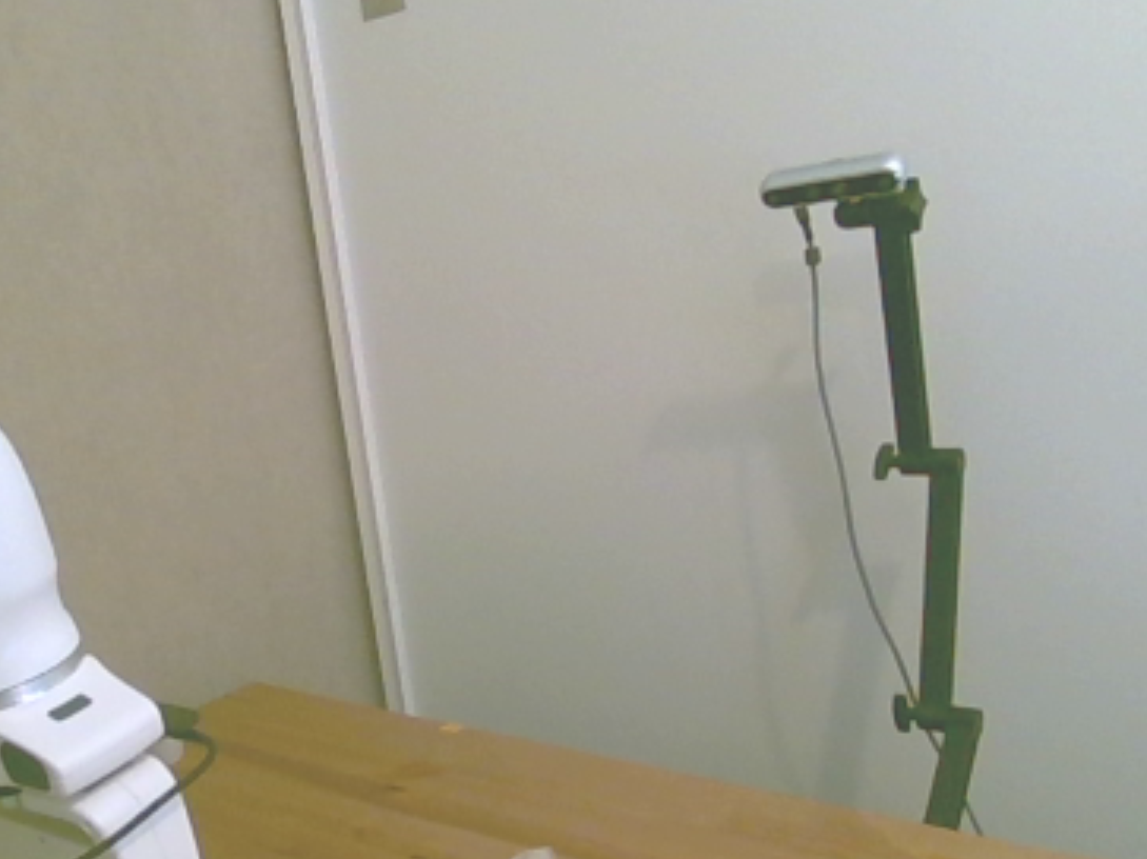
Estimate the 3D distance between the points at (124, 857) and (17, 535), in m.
0.162
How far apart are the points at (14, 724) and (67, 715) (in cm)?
2.5
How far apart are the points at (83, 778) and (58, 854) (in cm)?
8.1
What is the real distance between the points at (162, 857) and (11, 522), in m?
0.177
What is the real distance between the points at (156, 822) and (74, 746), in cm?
5.5
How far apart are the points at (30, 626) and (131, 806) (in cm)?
10.1
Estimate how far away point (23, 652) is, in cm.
61.1
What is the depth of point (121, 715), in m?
0.612
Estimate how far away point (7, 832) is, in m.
0.672
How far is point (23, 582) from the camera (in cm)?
60.5
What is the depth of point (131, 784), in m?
0.605
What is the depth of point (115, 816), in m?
0.594
